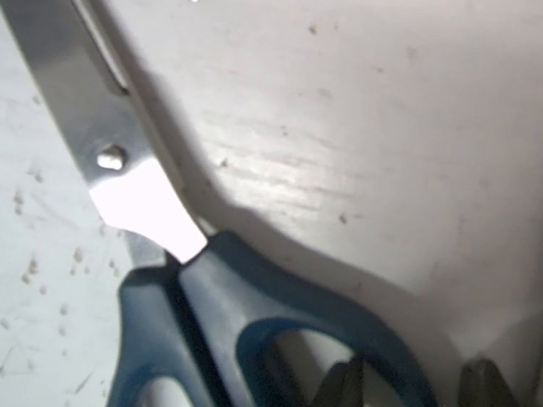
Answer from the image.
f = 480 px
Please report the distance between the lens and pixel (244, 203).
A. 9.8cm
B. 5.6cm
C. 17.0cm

A

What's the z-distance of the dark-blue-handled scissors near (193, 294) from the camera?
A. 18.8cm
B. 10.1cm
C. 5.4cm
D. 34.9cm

B

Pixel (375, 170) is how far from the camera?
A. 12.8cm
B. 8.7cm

B

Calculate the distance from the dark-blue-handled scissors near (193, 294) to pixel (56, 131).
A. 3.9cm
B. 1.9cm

A

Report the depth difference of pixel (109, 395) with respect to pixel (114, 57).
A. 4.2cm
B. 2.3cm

B

